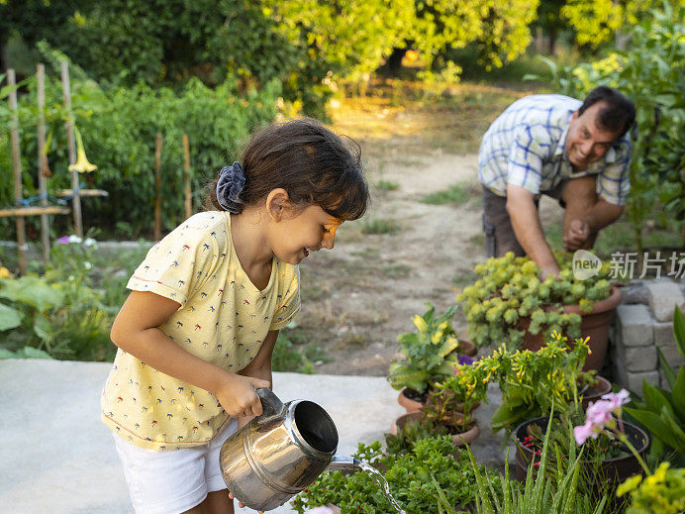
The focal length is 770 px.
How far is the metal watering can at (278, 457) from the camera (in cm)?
176.3
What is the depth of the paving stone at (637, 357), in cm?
337.9
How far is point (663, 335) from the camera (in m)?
3.377
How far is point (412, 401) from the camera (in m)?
2.846
